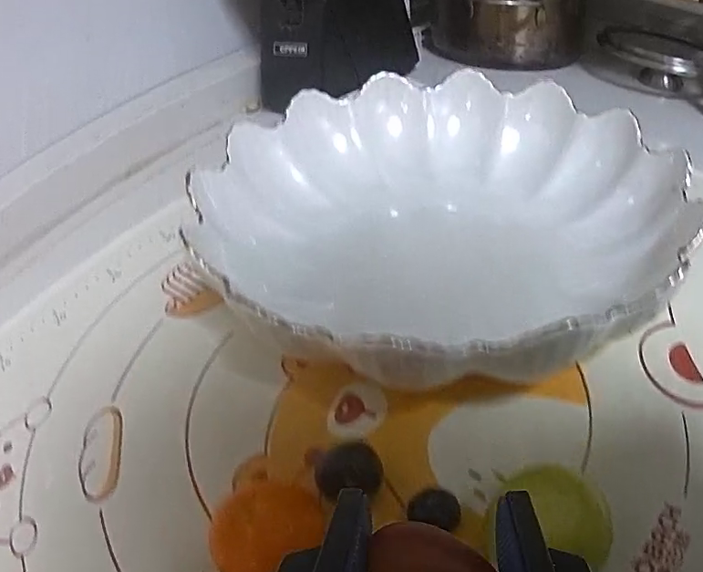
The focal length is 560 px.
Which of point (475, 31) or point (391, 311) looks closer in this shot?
point (391, 311)

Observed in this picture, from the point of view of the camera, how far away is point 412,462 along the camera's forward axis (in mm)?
233

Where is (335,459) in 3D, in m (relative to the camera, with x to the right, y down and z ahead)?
(-0.007, 0.068, 0.214)

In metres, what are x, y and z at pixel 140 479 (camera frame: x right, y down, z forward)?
(-0.102, 0.087, 0.241)

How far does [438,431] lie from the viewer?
0.244 m

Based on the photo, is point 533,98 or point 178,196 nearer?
point 533,98

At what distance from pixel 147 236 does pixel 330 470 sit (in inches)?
10.40

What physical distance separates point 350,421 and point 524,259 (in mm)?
145

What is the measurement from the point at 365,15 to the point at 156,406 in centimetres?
41.2

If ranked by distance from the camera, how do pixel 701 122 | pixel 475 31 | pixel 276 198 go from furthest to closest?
pixel 475 31 > pixel 701 122 > pixel 276 198

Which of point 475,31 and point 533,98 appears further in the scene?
point 475,31

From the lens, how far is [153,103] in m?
0.494

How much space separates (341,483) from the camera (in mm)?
210

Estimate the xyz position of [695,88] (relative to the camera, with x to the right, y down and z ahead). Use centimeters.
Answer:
(41.0, -26.1, 57.1)

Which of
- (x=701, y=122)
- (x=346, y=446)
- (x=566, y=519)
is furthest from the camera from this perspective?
(x=701, y=122)

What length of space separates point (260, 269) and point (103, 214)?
21.4 centimetres

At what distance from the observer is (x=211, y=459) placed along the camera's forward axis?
24.7 centimetres

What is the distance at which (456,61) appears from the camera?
636mm

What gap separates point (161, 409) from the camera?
273mm

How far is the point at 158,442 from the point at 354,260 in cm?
15.3

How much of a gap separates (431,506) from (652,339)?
0.521 ft

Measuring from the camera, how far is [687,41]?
1.868 ft

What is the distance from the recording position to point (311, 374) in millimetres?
279
